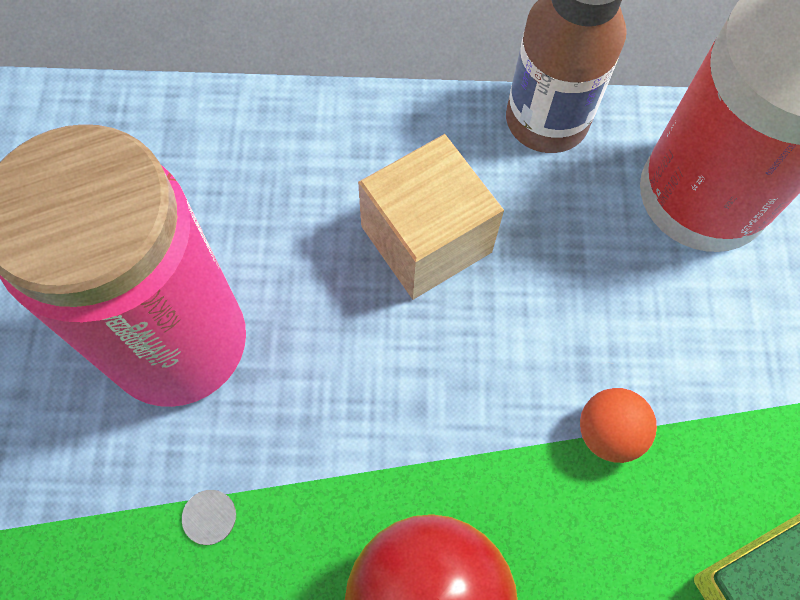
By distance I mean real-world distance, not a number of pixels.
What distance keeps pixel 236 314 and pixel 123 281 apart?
107 mm

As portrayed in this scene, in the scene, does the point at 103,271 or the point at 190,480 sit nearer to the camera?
the point at 103,271

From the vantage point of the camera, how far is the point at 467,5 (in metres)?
0.63

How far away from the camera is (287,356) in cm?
37.9

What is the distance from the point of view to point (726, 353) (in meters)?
0.38

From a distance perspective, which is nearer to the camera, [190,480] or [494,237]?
[190,480]

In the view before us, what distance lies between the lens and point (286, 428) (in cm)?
36.7

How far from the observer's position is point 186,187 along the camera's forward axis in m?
0.41

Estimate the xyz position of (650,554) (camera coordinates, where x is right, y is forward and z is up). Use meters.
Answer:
(0.109, 0.348, -0.111)

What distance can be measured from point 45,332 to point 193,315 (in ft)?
0.42

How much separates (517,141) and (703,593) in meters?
0.24

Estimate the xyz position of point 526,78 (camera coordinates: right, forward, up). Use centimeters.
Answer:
(6.1, 38.2, 10.6)

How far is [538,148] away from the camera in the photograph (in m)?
0.42

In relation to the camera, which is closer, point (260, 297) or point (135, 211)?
point (135, 211)

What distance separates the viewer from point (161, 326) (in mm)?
283

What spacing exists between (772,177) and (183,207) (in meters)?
0.24

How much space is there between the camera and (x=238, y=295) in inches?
15.38
